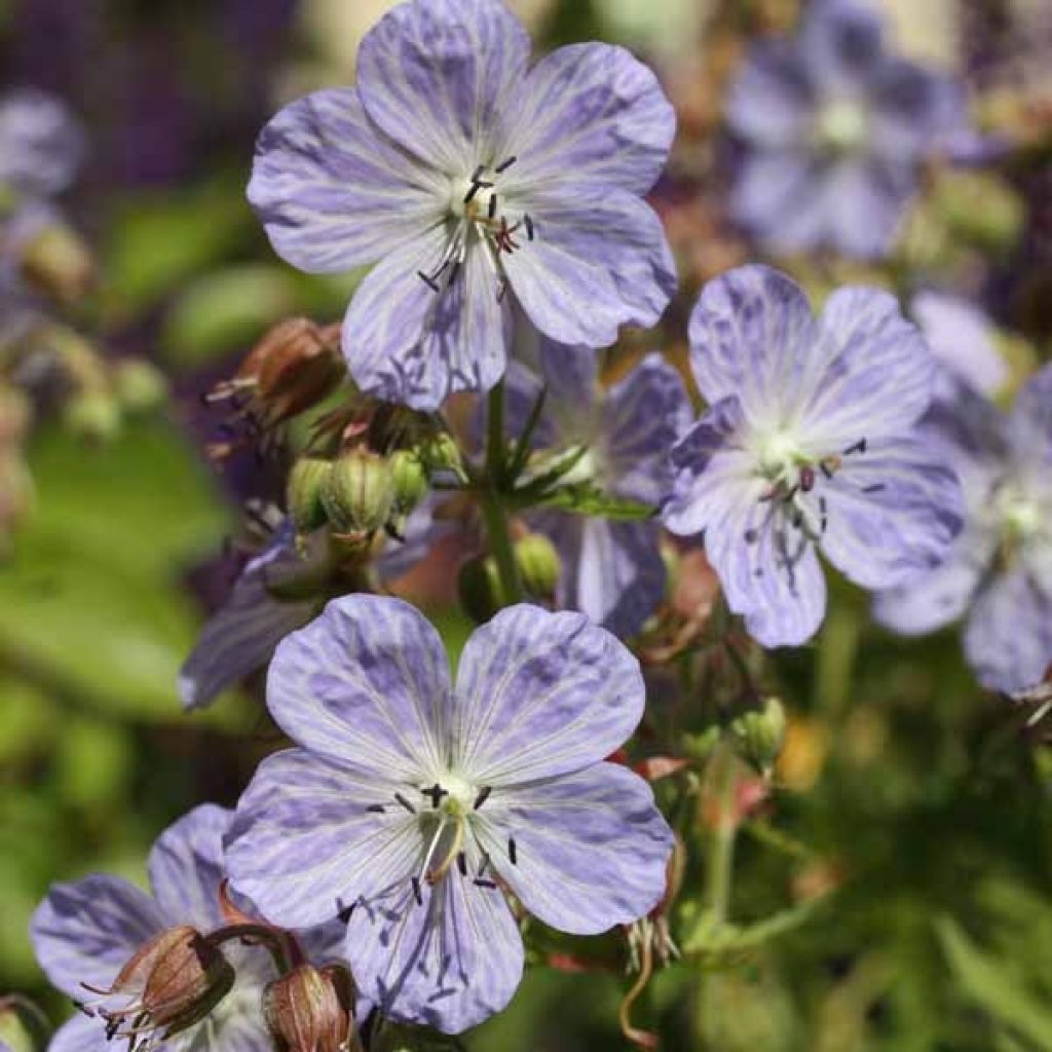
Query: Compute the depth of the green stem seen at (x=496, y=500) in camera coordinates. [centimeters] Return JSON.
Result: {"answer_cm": 29.3}
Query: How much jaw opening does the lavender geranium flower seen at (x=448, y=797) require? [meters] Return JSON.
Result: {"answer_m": 0.037}
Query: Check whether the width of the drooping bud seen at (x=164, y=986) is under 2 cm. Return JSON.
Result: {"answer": true}
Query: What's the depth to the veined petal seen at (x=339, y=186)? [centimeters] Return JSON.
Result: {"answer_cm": 28.7}
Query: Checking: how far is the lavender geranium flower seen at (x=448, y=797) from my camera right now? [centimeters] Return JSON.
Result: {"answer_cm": 27.9}
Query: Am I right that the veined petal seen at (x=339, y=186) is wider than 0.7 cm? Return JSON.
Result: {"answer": true}
